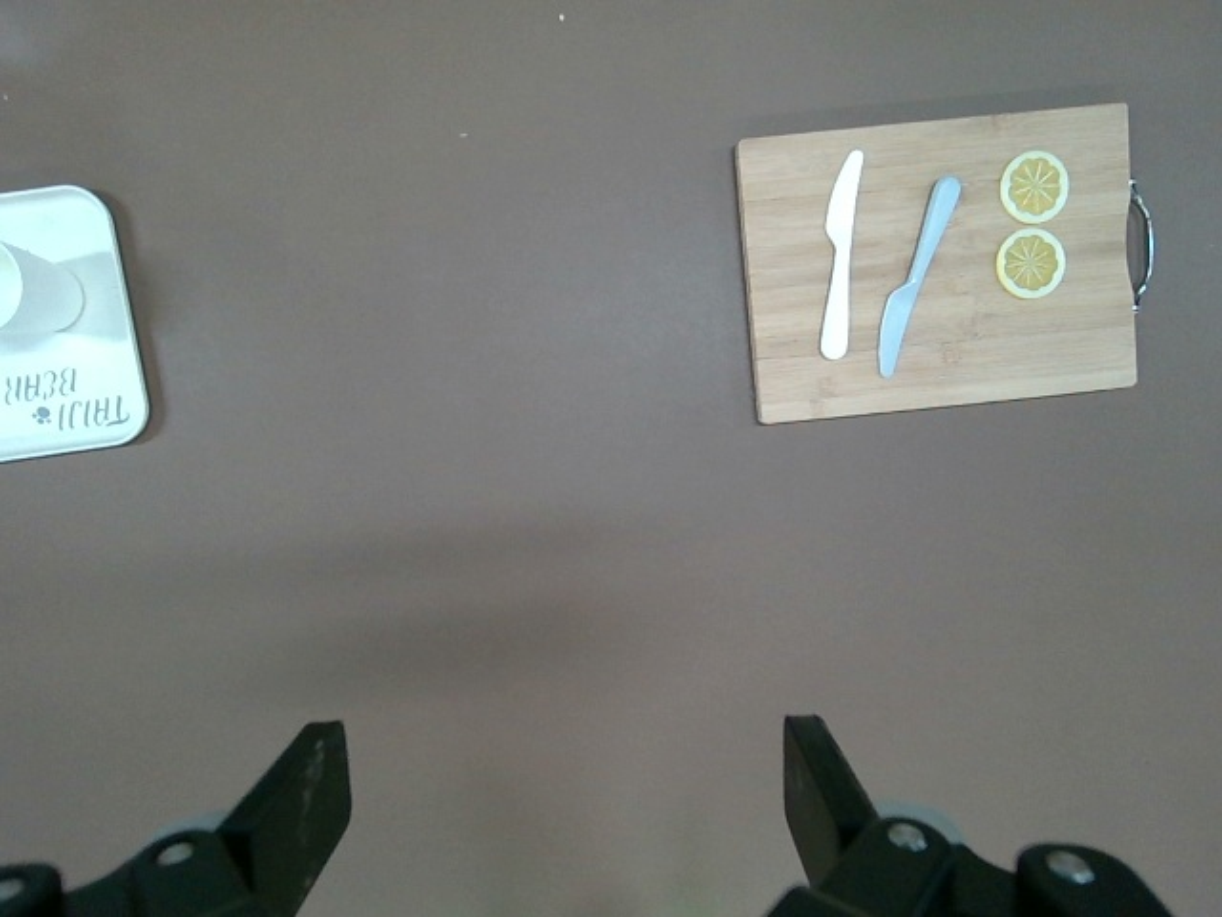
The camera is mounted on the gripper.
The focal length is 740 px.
The distance between the lens and the cutting board is 63.4 centimetres.
The distance between the lens and the grey knife at (x=944, y=195) is 61.8 centimetres.
The distance between the lens and the free cup is 57.4 centimetres.
The distance between the lens and the white knife at (x=842, y=209) is 61.9 centimetres.
The estimated width of the cutting board is 32.8 centimetres.
